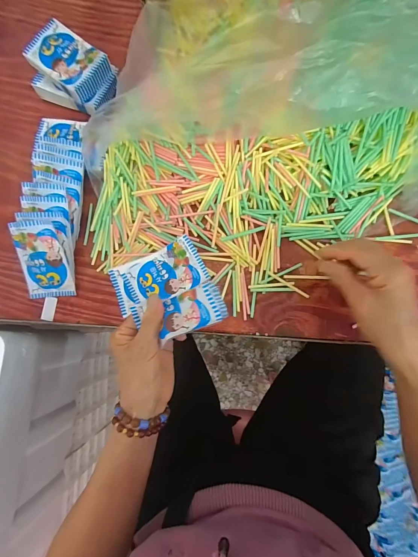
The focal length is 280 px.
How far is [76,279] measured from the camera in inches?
15.34

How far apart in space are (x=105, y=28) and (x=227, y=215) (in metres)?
0.380

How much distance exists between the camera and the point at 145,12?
31.1 cm

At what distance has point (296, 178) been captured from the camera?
372 mm

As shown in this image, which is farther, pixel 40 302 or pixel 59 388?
pixel 59 388

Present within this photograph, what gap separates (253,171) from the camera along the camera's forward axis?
376mm

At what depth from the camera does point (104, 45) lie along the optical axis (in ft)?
1.477

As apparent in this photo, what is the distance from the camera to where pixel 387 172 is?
1.170ft

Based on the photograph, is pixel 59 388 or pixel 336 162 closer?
pixel 336 162

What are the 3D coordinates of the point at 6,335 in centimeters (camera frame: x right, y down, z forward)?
(-27.3, 7.7, 38.0)

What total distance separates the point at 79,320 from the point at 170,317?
16.9 cm

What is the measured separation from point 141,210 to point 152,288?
108 millimetres

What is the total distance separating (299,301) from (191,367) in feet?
0.848

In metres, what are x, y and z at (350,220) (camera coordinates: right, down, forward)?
(0.187, -0.076, 0.373)

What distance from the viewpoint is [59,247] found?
1.208 feet

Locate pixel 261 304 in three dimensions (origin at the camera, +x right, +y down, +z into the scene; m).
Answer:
(0.069, 0.034, 0.373)

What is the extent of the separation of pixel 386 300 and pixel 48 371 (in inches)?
19.31

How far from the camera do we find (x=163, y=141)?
377 millimetres

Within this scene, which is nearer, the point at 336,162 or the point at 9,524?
the point at 336,162

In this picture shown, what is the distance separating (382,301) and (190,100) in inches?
12.48

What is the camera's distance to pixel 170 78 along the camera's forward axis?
34.5 cm

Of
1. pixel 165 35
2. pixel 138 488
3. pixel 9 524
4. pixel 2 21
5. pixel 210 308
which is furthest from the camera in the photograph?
pixel 2 21

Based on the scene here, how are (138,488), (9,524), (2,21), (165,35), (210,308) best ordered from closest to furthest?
(210,308)
(138,488)
(165,35)
(9,524)
(2,21)
